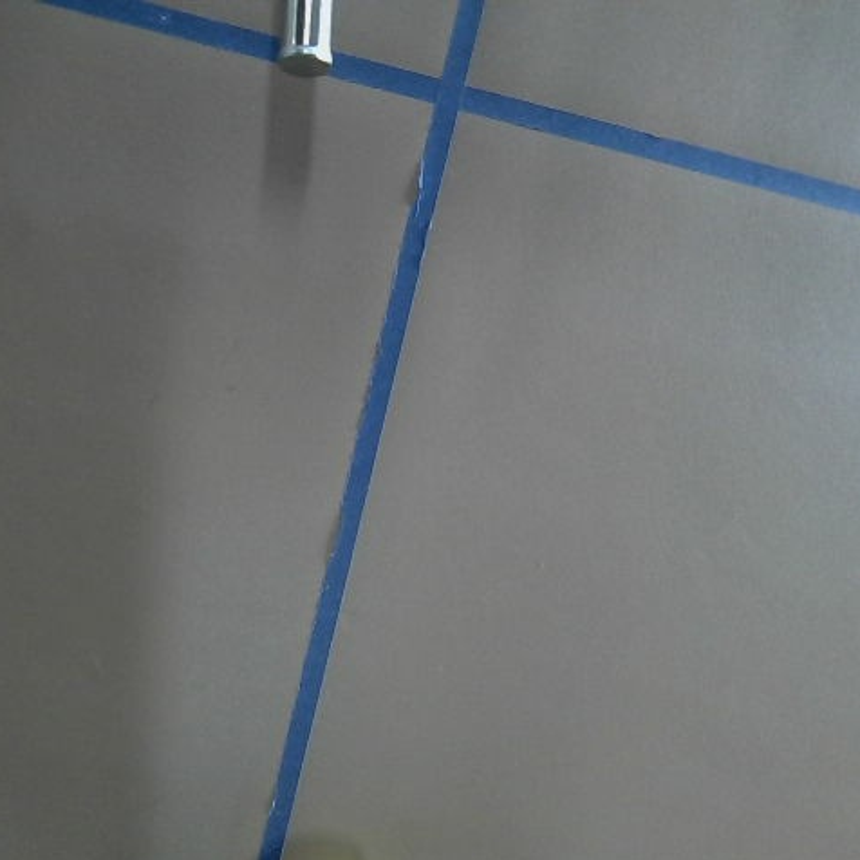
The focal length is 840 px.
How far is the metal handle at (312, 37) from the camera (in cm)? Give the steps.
Real size: about 1.5 cm
Endpoints: (284, 37), (329, 37)
Size in pixels = 329 - 284 = 45 px
Distance from the camera = focal length * real size / size in pixels = 840 * 1.5 / 45 = 28.0 cm
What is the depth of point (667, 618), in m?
0.383
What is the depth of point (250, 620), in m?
0.367
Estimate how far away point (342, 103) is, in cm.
34.0
